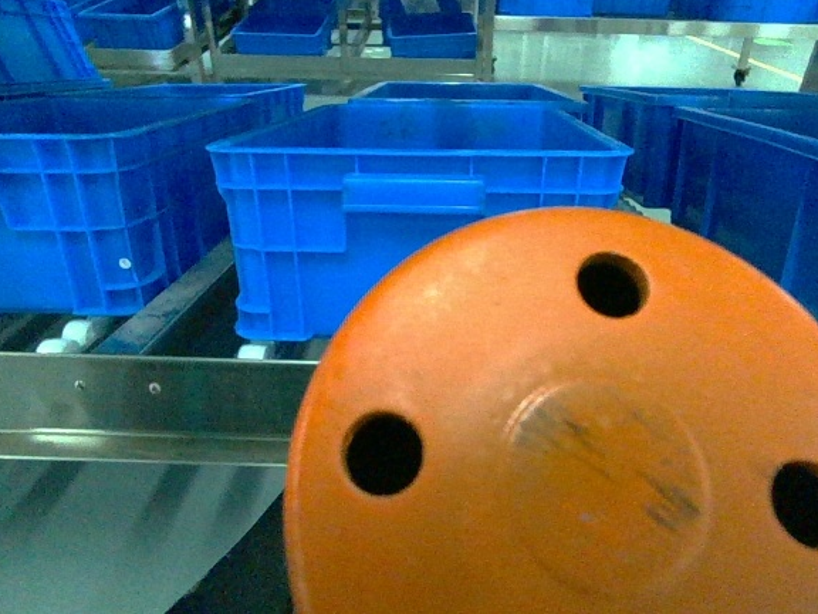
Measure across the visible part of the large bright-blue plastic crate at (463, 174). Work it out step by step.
Physical size ≈ 33.3 cm
Opposite edges: (236, 251), (594, 130)
Size in pixels = √((594 − 236)² + (251 − 130)²) = 378 px
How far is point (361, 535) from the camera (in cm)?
6.7
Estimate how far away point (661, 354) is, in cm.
7.1
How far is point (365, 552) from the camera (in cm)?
6.6
